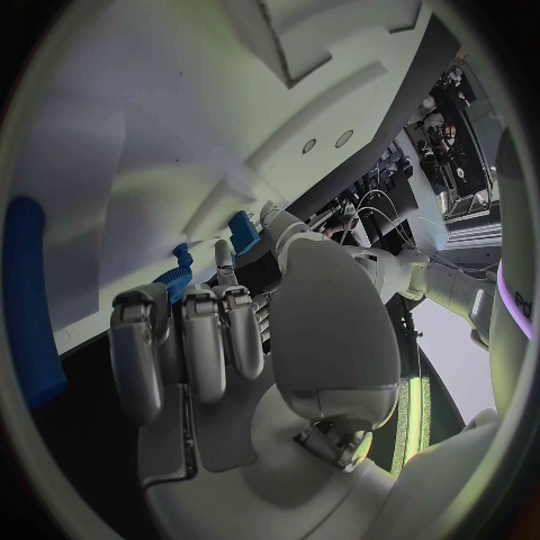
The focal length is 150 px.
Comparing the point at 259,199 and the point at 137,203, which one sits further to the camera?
the point at 259,199

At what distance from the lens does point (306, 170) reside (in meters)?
0.133

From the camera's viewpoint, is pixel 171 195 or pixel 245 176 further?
pixel 245 176

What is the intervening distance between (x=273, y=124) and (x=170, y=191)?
0.063m

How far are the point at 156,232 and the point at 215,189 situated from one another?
0.045 meters

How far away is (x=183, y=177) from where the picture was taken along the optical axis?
2.56 inches

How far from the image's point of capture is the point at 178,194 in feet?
0.235

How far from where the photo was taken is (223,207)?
0.340 feet

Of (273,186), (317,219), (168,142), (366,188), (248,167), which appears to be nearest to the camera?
(168,142)

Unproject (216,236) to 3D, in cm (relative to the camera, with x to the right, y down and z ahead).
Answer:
(-4.7, -2.5, 13.9)

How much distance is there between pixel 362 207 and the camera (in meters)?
0.585

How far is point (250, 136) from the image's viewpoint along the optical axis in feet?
0.229

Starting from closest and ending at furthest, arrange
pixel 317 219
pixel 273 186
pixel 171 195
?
pixel 171 195 → pixel 273 186 → pixel 317 219

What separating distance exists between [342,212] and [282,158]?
4.707ft

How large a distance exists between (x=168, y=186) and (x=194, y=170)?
15 mm

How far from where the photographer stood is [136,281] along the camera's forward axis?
0.110m

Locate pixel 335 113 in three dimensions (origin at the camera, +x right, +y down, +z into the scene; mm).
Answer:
(45, -81, 72)

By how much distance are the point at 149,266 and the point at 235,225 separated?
0.265 feet

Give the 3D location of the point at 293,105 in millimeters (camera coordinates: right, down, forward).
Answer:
(15, -72, 63)

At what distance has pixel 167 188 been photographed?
0.062 m

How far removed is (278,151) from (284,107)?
2.3 centimetres

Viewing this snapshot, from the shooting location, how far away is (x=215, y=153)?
6.6 centimetres

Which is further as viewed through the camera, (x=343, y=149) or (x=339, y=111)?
(x=343, y=149)
